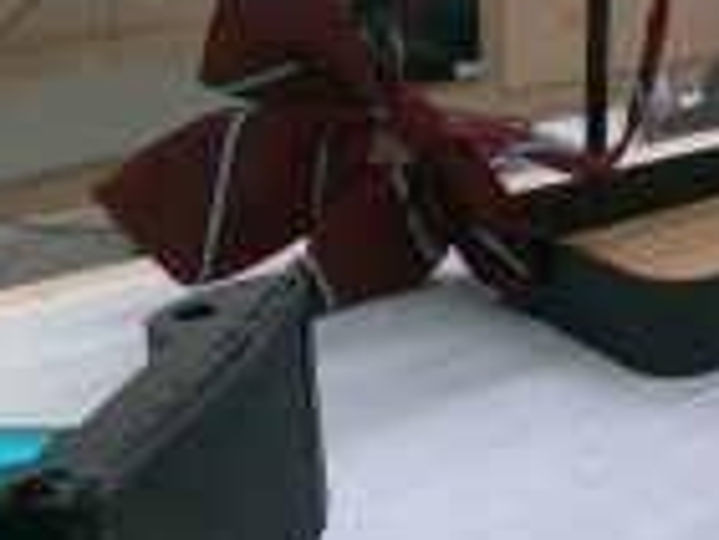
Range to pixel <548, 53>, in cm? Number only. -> 313.5
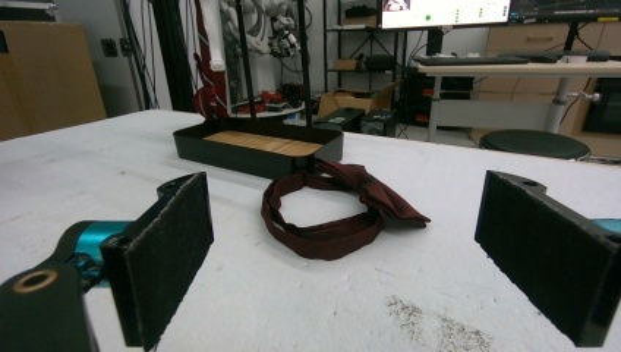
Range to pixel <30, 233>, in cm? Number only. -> 24.8
